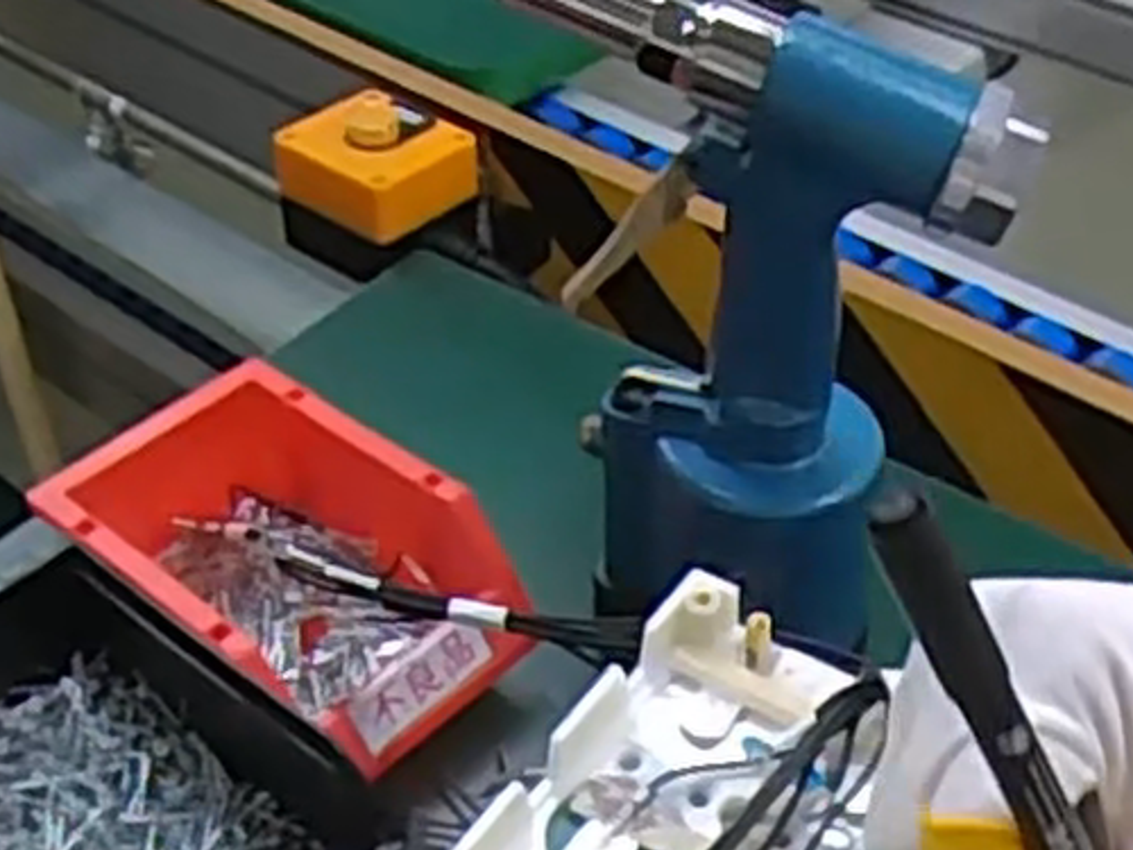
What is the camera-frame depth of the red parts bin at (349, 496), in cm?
59.9
